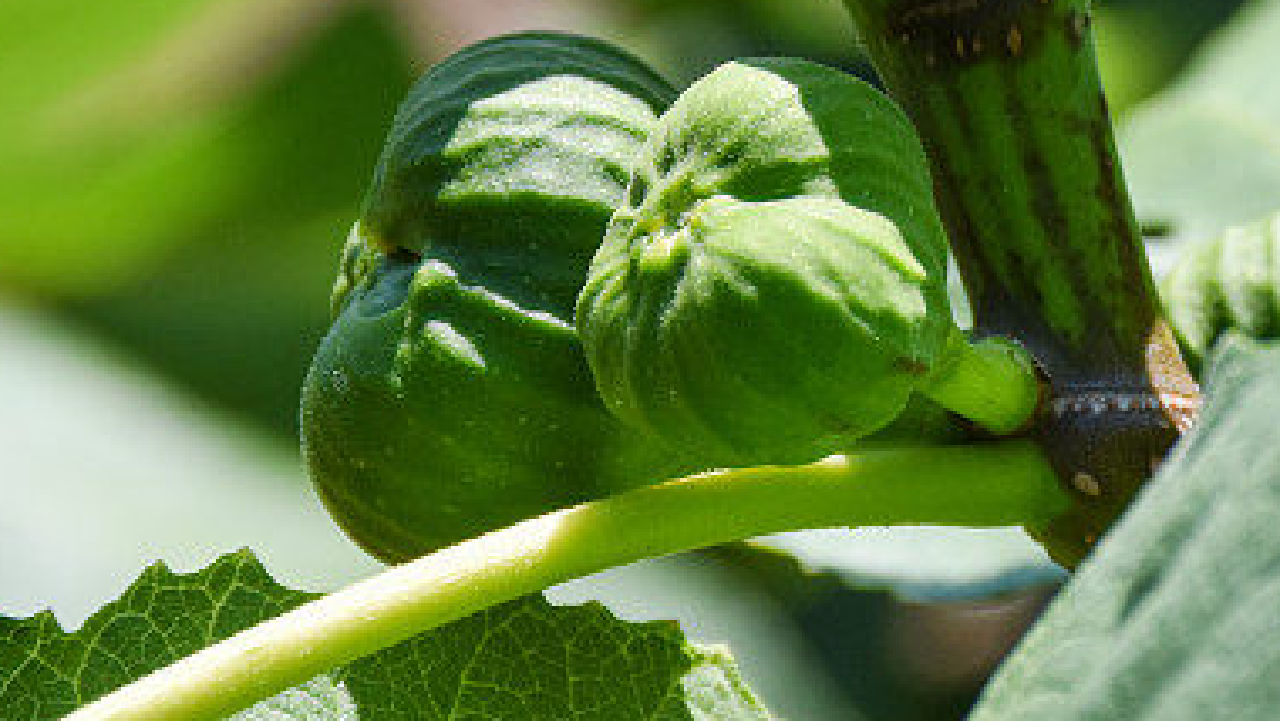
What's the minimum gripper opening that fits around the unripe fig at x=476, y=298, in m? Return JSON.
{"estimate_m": 0.041}

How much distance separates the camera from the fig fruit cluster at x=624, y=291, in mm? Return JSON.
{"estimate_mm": 321}

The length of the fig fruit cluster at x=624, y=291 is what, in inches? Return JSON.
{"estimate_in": 1.9}

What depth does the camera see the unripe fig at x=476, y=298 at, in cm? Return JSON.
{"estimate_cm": 33.2}

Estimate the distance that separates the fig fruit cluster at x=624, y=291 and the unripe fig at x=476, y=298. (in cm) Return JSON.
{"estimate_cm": 1.6}

